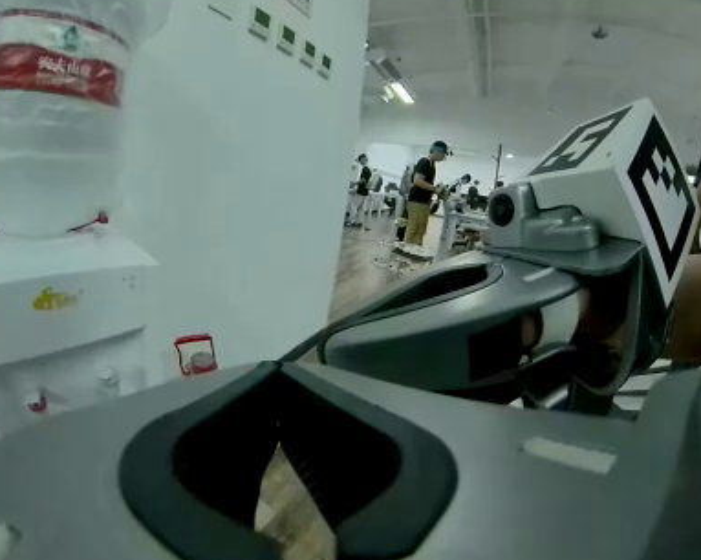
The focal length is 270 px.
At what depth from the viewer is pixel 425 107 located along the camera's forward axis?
4.625 m

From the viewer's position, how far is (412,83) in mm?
4541

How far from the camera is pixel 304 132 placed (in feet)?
3.154

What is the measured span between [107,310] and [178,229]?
39.5 cm

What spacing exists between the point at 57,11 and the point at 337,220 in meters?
1.382

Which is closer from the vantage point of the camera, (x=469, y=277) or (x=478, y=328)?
(x=478, y=328)

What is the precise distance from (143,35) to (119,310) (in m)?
0.425

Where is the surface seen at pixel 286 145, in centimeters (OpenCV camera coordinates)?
(-21.3, -48.0, 88.9)

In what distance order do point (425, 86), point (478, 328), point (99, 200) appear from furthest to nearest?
point (425, 86) → point (99, 200) → point (478, 328)

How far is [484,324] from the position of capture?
0.096m

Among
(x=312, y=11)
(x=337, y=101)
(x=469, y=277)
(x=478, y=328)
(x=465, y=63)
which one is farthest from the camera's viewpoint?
(x=465, y=63)

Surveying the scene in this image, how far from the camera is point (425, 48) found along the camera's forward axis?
11.563 ft

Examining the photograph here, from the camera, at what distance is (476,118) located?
15.178 ft

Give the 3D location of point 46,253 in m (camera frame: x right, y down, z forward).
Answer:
(-0.375, -0.016, 0.215)

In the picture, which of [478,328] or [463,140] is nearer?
[478,328]

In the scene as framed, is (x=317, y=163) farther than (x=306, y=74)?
Yes

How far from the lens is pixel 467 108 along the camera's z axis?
15.148ft

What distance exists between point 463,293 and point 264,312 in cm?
105.9

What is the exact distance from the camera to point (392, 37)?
10.933 ft

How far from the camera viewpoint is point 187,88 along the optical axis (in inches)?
18.88

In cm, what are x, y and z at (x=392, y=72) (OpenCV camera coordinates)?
(86.4, -329.9, 382.2)

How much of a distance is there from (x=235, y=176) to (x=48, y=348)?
2.148ft

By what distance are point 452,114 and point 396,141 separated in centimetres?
123.5
